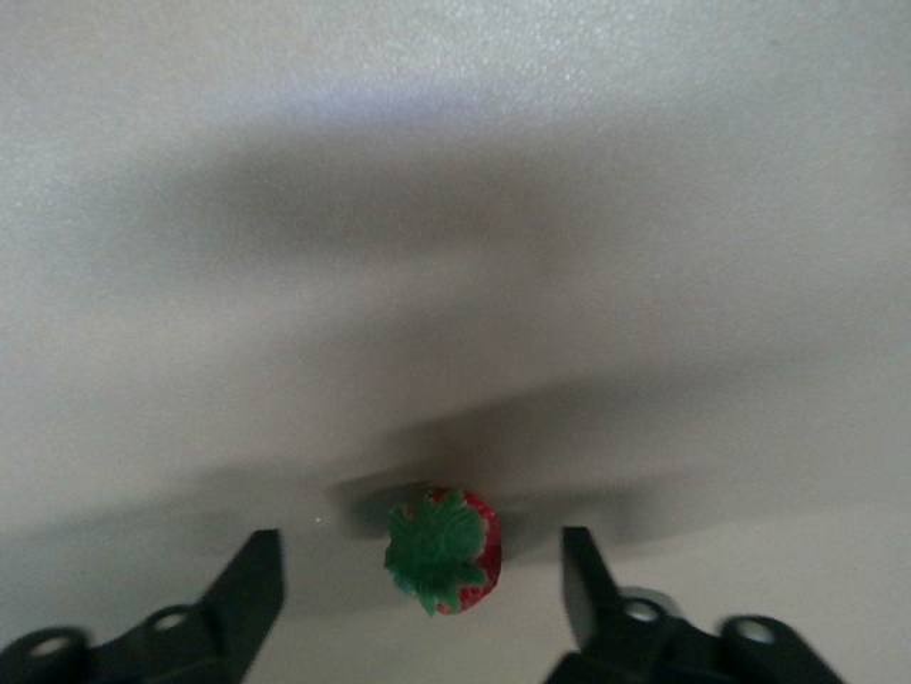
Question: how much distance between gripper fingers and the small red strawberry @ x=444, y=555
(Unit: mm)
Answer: My estimate: 19 mm.

